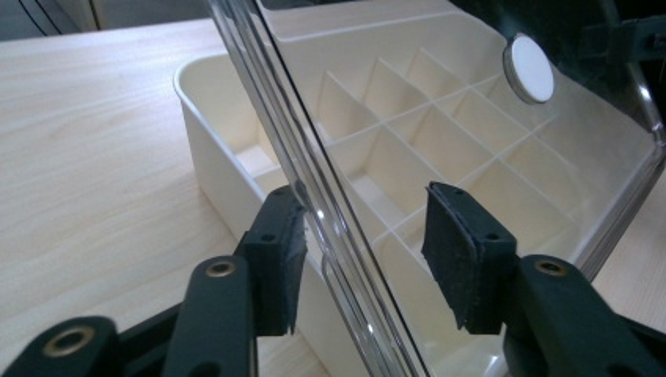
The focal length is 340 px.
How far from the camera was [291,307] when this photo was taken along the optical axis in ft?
0.259

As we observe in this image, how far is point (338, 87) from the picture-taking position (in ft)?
0.816

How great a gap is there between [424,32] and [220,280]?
1.012 ft

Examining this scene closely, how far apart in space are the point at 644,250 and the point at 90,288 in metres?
0.411

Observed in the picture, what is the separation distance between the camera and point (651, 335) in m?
0.058

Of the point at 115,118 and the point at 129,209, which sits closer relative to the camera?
the point at 129,209

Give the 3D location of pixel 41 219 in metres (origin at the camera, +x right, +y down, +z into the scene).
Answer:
(-0.161, 0.017, 0.187)

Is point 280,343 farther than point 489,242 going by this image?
Yes

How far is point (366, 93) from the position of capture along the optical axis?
302 millimetres

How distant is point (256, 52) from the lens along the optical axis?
2.99 inches

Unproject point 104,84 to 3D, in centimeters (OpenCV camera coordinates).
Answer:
(-17.5, -8.0, 25.8)

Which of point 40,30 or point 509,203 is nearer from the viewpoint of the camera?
point 509,203

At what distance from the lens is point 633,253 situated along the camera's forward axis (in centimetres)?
28.8

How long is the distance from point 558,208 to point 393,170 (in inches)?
4.34

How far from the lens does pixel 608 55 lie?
23.5 centimetres

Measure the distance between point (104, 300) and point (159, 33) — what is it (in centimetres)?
24.8

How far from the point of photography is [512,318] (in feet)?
0.233
